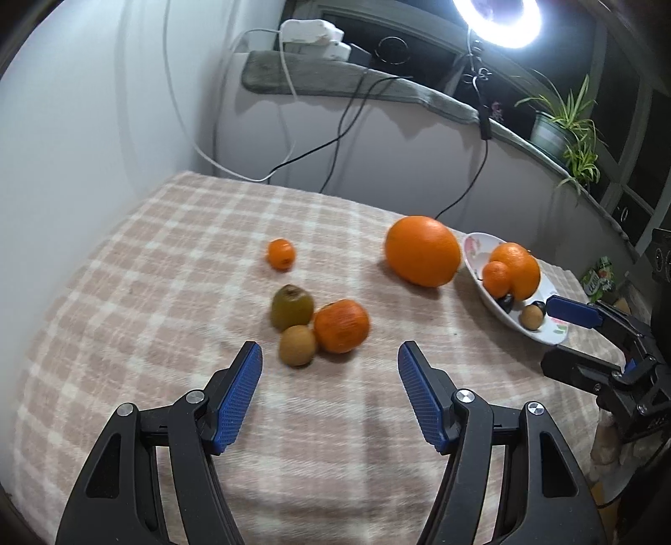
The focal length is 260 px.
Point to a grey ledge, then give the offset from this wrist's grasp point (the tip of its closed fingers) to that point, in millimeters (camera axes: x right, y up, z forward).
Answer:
(377, 84), offset (79, 364, 212)

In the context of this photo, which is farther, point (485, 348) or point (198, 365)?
point (485, 348)

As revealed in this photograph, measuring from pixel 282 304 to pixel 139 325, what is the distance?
0.108 m

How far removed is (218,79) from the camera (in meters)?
0.323

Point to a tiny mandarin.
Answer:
(281, 253)

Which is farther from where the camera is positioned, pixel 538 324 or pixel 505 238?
pixel 505 238

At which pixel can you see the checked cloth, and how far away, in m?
(167, 268), 0.190 m

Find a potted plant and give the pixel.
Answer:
(557, 125)

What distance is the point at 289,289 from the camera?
17.3 cm

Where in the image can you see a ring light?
[496,16]

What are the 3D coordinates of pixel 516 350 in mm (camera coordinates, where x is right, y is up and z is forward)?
(195, -75, 213)

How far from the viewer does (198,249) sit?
8.43 inches

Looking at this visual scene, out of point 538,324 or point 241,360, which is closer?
point 241,360

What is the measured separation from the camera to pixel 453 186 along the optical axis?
47.1cm

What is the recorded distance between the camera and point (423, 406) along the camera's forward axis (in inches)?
3.23

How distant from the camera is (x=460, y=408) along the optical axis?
69 millimetres

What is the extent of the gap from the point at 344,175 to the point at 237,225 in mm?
294

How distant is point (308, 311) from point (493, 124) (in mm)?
495

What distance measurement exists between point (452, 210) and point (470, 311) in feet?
1.143

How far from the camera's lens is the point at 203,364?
14.2cm

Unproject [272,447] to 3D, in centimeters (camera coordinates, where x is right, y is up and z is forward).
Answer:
(-3.2, -9.3, 11.8)

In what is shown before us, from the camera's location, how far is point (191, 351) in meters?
0.146
